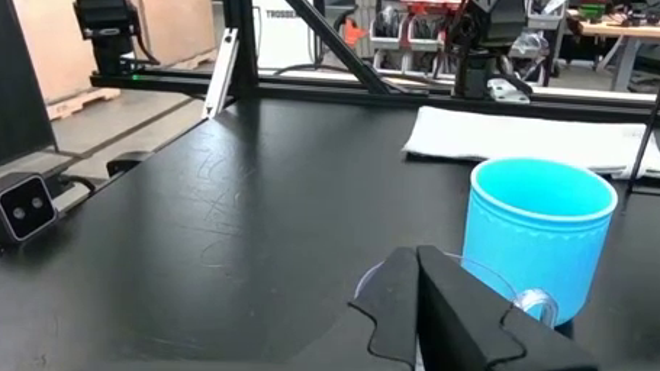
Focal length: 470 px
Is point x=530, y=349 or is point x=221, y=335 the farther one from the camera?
point x=221, y=335
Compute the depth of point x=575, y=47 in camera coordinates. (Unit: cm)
340.8
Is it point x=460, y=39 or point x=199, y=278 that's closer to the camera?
point x=199, y=278
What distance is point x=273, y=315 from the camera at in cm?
32.3
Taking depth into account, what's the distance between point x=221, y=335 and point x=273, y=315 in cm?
3.6
